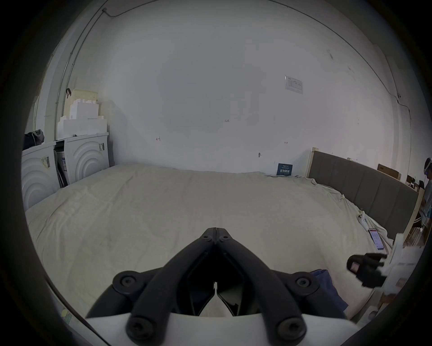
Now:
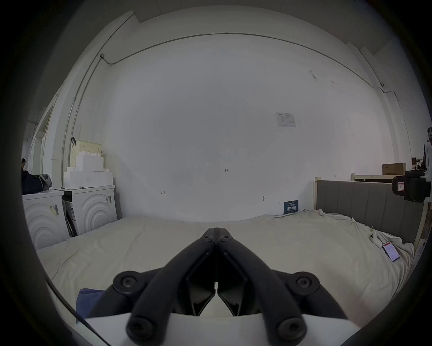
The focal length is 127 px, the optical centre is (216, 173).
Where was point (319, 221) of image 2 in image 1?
[311, 188]
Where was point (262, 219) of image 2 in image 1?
[255, 175]
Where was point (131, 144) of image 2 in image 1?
[128, 89]
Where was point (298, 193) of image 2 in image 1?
[294, 158]
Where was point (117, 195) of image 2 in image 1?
[111, 143]
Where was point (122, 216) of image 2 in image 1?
[114, 164]
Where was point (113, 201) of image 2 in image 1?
[105, 148]
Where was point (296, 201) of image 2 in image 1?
[290, 166]
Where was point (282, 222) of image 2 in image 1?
[275, 183]
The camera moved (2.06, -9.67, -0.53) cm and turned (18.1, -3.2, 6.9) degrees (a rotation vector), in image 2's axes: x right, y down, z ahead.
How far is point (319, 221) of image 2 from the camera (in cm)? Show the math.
Same point in image 1: (311, 188)
Lens distortion: too large to triangulate
Depth ≈ 71.5 cm
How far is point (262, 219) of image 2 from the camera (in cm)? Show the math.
Same point in image 1: (255, 175)
Lens distortion: small
With the camera's turn undone = (255, 175) rotated by (-18.1, 3.2, -6.9) degrees = (268, 211)
Shift in y = 211 - 219 = -8 px, too small to triangulate
Depth ≈ 103.1 cm
